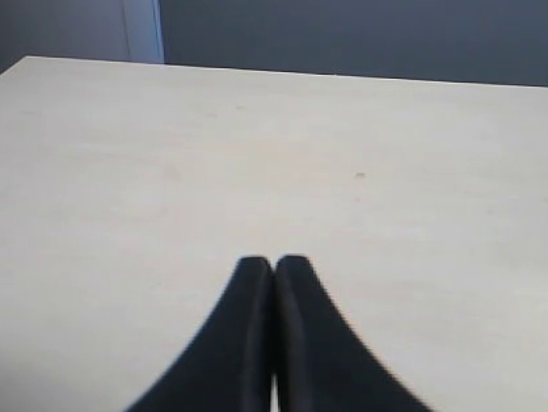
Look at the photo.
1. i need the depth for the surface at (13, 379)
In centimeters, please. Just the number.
36.8
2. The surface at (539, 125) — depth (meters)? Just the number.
0.617
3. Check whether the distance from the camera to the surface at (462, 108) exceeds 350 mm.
yes
